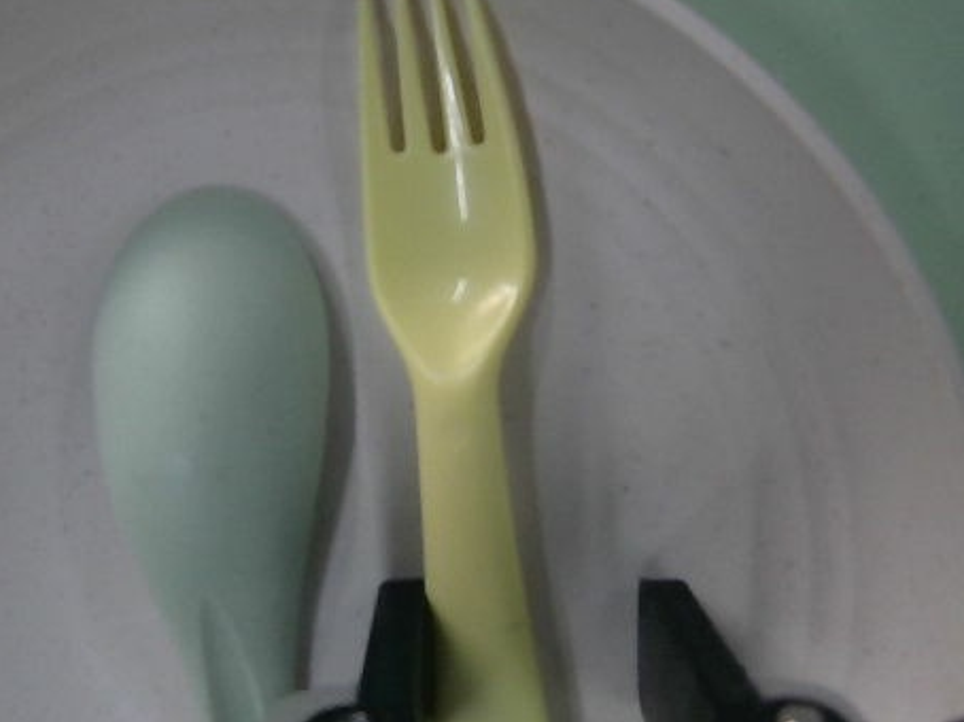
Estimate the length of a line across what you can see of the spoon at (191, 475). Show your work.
True size ~ 3.2 cm
Edge pixels: (107, 475), (319, 475)
Size in the image = 319 - 107 = 212 px
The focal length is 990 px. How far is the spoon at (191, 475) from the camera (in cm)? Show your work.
Depth = focal length * true size / size in the image = 990 * 3.2 / 212 = 14.9 cm
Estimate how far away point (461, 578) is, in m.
0.147
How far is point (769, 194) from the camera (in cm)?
14.1
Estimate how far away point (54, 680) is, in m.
0.161
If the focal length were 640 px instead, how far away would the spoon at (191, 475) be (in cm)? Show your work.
Depth = focal length * true size / size in the image = 640 * 3.2 / 212 = 9.7 cm
